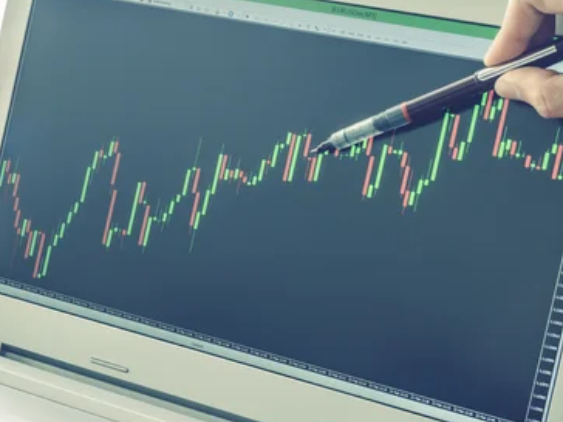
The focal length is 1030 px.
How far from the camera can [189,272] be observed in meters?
0.75

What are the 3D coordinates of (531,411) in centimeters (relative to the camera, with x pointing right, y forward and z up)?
(16, 66, -13)

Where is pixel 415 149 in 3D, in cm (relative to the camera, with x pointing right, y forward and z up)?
(9, 69, 4)

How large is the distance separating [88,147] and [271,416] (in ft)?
0.81

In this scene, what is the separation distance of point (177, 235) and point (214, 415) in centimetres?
13

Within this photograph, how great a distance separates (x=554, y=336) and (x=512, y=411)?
6cm

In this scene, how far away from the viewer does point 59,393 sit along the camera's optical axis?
771 mm

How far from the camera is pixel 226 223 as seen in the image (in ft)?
2.44

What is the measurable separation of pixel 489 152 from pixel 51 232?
339 mm

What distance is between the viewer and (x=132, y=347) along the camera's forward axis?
76 centimetres

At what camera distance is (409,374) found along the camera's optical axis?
691 millimetres

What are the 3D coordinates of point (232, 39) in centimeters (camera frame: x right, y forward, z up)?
(-4, 75, 13)

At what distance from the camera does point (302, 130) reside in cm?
72

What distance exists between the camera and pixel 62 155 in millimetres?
792

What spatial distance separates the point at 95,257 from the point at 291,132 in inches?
7.2

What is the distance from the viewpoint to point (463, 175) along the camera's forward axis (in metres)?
0.68

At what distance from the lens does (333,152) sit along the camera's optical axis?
713mm

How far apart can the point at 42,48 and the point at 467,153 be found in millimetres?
345
